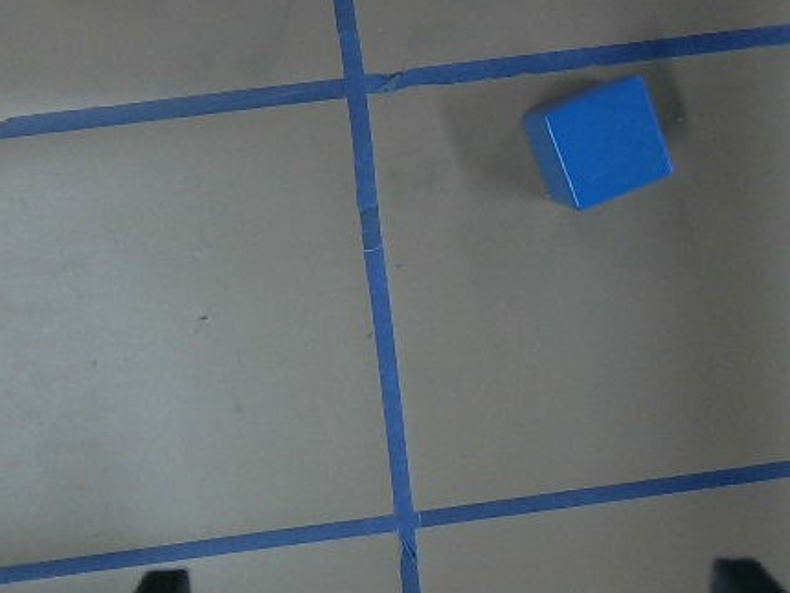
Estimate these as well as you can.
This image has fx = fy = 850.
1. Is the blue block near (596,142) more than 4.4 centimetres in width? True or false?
True
